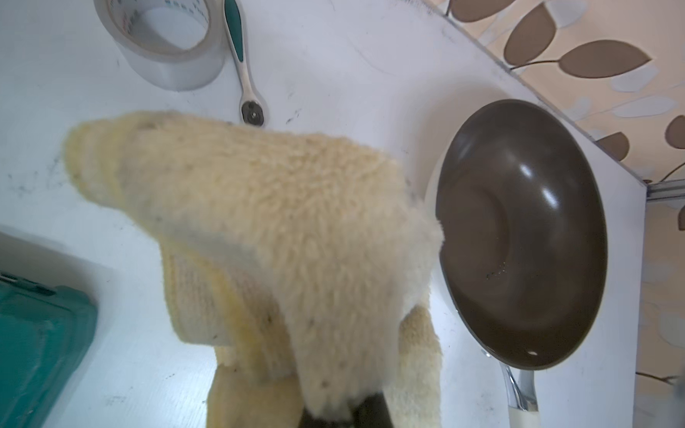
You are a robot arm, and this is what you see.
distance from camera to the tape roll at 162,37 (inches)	10.6
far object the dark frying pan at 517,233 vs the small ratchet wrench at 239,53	dark frying pan
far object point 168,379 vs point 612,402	point 612,402
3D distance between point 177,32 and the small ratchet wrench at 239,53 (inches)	2.5
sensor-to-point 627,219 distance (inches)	21.5
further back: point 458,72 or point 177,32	point 458,72
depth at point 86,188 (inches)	2.7
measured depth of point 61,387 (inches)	7.8
